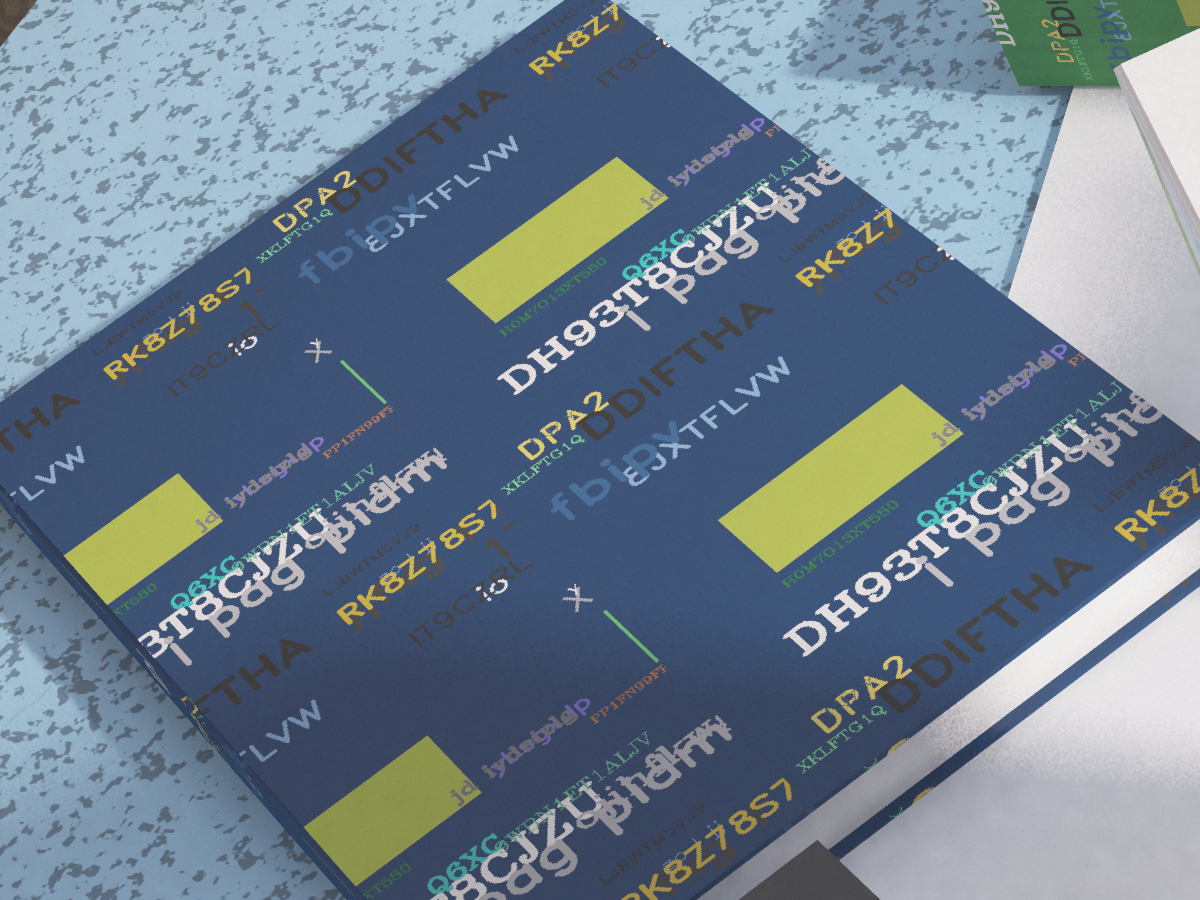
> What depth does the camera see point (849,535) at? Tell me briefly.
Looking through the camera, point (849,535) is about 73.3 centimeters away.
> How far does point (27,483) lie from the point of view of this shot? Answer in a sentence.
From the viewpoint of this photo, point (27,483) is 82.2 centimeters away.
> Find the distance between point (1139,443) and the camera. Answer in a sentence.
From the viewpoint of this photo, point (1139,443) is 72.3 centimeters away.
> I want to know how far point (653,880) is from the camera. Tell me briefly.
The camera's distance to point (653,880) comes out to 69.7 centimeters.
> depth of point (385,648)
Tell me briefly.
Point (385,648) appears at a camera distance of 75.6 centimeters.
> How much further away from here is point (634,374) than point (807,884)? Answer in a sentence.
The depth offset of point (634,374) relative to point (807,884) is 14.5 centimeters.
> what's the real distance point (634,374) to point (385,648)
Answer in a sentence.
The real-world distance between point (634,374) and point (385,648) is approximately 6.3 centimeters.
